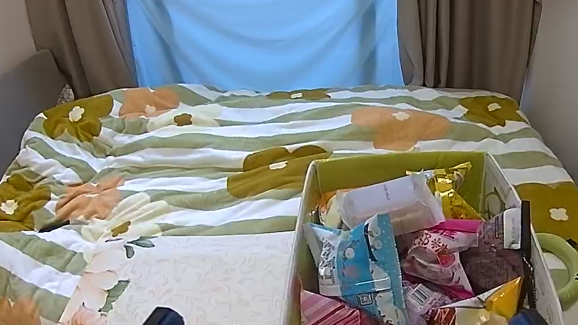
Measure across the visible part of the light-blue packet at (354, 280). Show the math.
Actual size: about 8.5 cm
Edges: (319, 287), (400, 271)
Apparent size = sqrt((400 - 319)^2 + (287 - 271)^2) = 83 px
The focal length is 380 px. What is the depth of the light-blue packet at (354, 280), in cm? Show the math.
Depth = focal length * actual size / apparent size = 380 * 8.5 / 83 = 38.9 cm
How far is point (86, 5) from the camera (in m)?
1.332
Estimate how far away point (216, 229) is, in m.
0.956
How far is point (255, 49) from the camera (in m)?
1.732
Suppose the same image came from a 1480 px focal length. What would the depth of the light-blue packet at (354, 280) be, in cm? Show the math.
Depth = focal length * actual size / apparent size = 1480 * 8.5 / 83 = 151.6 cm
